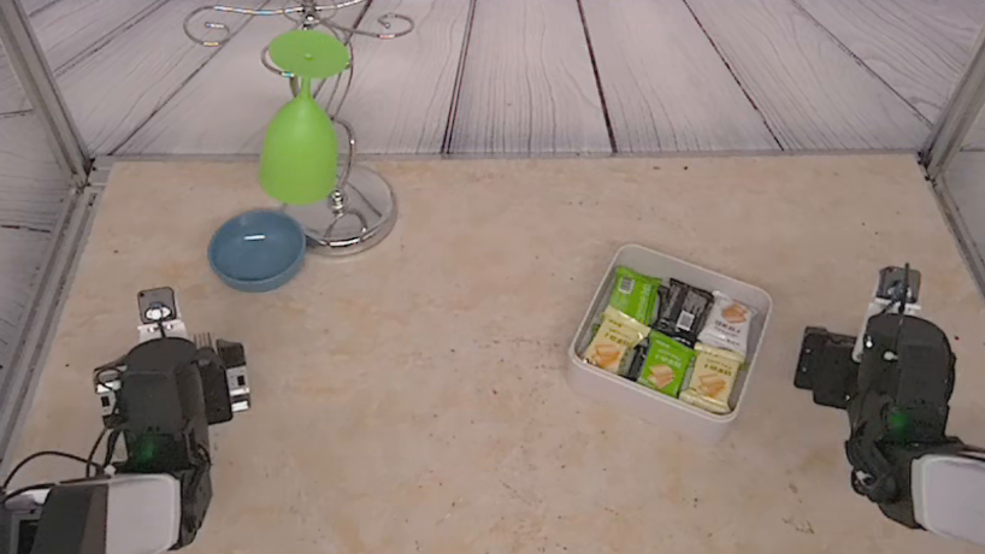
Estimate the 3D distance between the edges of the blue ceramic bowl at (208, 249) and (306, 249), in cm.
12.4
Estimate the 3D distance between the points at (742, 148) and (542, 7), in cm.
37.2
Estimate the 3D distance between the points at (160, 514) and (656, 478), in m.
0.51
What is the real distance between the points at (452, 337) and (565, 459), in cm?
19.3
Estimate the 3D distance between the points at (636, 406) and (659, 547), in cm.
14.0
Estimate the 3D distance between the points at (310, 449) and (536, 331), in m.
0.29
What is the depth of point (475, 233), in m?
1.16
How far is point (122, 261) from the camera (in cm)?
114.5
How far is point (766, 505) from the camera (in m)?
0.93
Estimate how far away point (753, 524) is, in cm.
90.9
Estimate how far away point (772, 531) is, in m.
0.91
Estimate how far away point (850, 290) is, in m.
1.10
